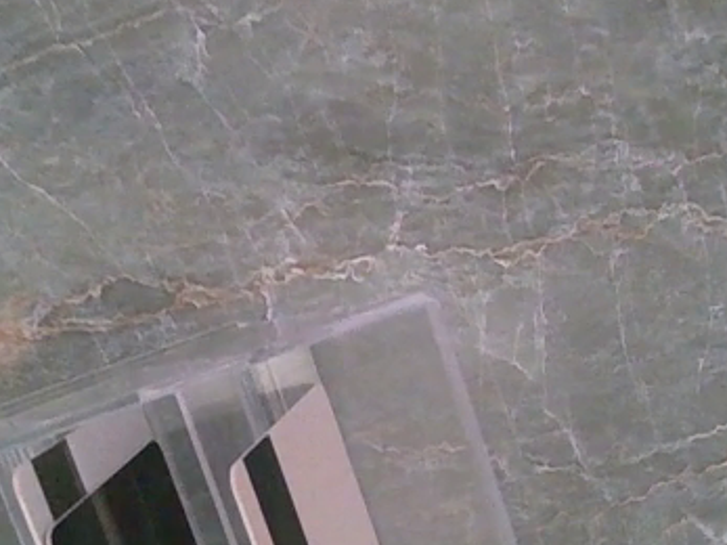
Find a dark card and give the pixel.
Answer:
(128, 539)

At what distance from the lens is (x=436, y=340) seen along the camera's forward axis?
8.03 inches

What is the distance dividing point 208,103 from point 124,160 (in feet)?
0.077

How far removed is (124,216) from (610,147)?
0.126 meters

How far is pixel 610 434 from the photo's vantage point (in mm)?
216

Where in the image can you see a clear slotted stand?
(436, 393)

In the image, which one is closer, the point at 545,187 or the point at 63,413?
the point at 63,413

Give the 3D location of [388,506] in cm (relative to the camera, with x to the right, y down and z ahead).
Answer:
(0.6, 5.8, 19.8)

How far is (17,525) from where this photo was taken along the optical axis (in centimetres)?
17.2

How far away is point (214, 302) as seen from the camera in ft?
0.620

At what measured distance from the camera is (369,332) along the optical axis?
19.9 cm

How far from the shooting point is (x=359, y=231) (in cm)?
20.0

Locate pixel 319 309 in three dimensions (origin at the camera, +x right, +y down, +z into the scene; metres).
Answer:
(-0.011, 0.009, 0.196)

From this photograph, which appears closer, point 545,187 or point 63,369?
point 63,369

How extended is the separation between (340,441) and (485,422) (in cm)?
3.9

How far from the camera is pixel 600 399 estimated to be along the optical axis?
21.6cm

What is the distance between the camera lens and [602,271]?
0.218 m

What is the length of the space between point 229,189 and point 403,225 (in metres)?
0.043
